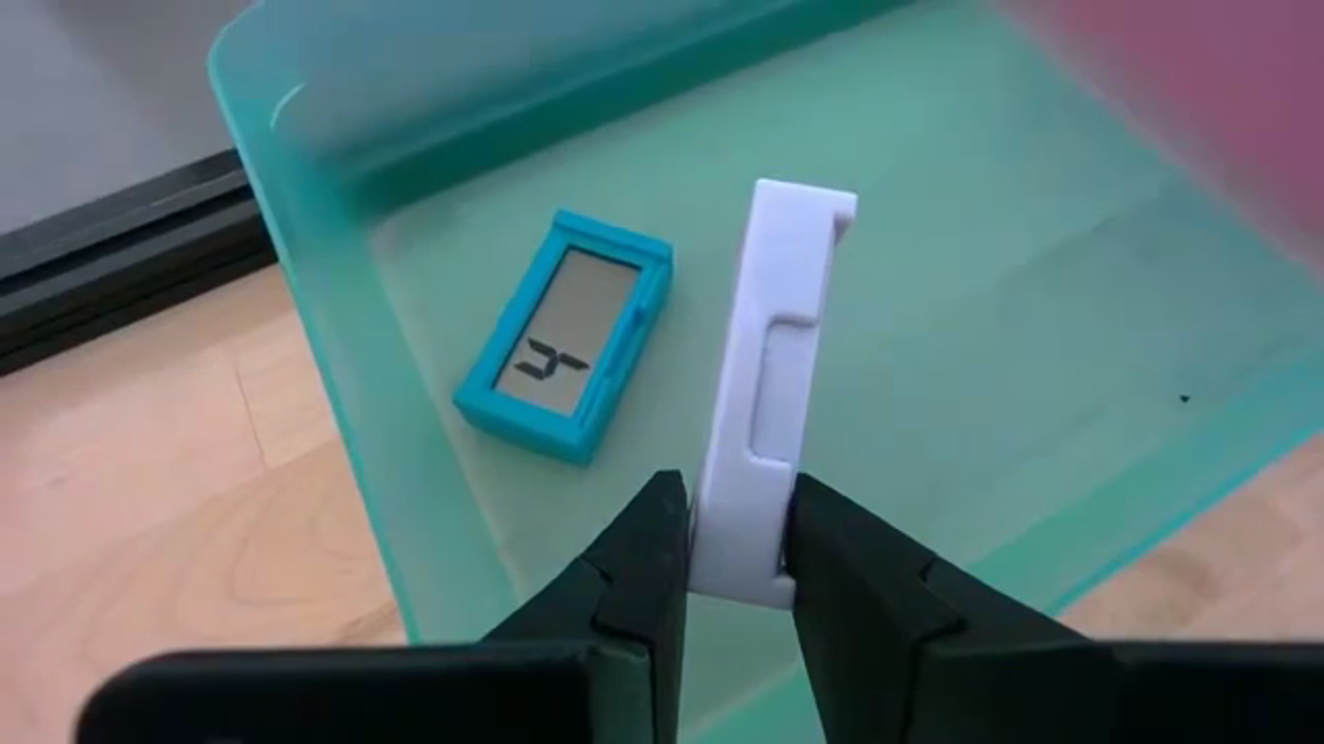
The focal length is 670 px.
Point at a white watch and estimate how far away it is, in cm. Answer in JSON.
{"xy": [770, 373], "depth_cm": 9.8}
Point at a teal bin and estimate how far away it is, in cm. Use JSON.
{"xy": [1076, 329], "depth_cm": 18.5}
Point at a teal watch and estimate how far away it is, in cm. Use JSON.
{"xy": [563, 329], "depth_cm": 17.5}
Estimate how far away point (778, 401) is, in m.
0.10
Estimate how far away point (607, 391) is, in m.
0.17
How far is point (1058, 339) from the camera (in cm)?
18.4
